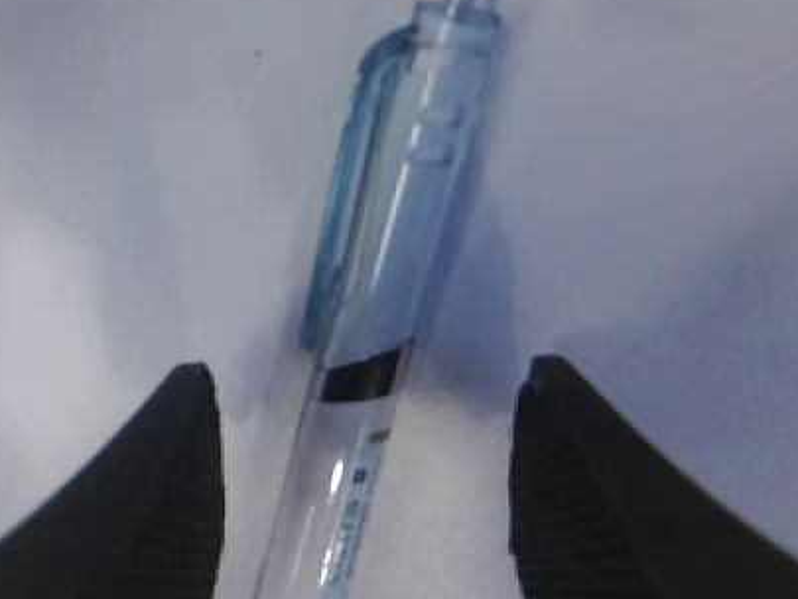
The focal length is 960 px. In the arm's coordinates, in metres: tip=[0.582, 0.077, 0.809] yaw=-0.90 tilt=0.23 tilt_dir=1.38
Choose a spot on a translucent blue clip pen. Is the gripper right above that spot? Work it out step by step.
Translucent blue clip pen: at (410, 125)
Where the gripper would land: (360, 382)
Error right in the picture ≈ 0.006 m
Error up in the picture ≈ 0.032 m
Picture right, in the arm's axes = (cos(yaw), sin(yaw)) = (cos(-0.90), sin(-0.90)) = (0.622, -0.783)
Picture up, in the arm's axes = (-sin(yaw), cos(yaw)) = (0.783, 0.622)
Move = error right × picture right + error up × picture up = 0.006 × (0.622, -0.783) + 0.032 × (0.783, 0.622) = (0.029, 0.015) m
Goal = tip + move = (0.582, 0.077) + (0.029, 0.015) = (0.611, 0.092) m
Distance to move = √(0.029² + 0.015²) = 0.033 m
Lined up (within 0.02 m)? 0.033 ≥ 0.02, so no
